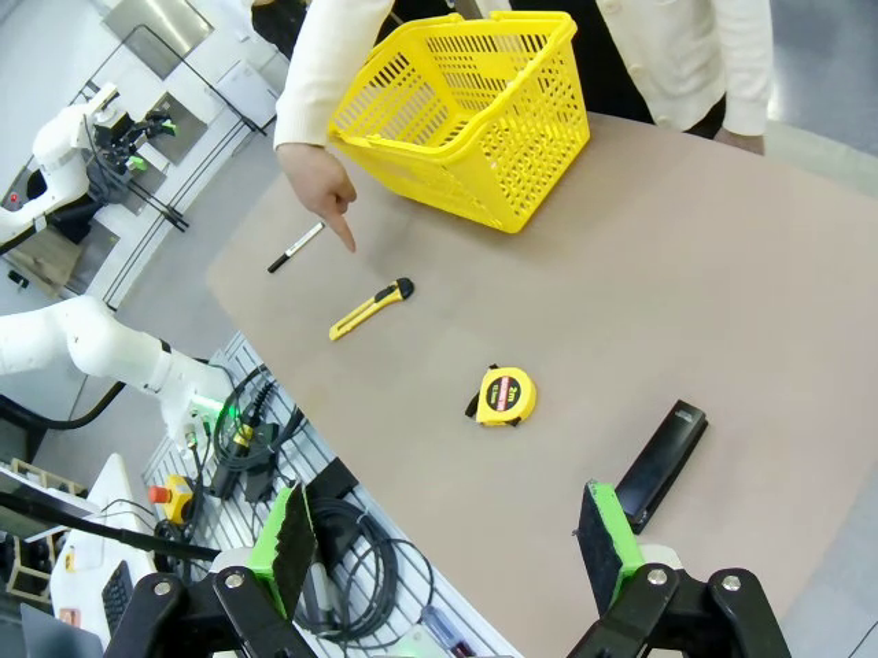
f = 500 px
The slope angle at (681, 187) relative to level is 0 degrees.
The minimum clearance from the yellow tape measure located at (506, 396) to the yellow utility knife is 0.194m.
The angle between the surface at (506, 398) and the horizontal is 2 degrees.
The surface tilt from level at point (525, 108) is 79 degrees.
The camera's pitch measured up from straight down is 42 degrees.
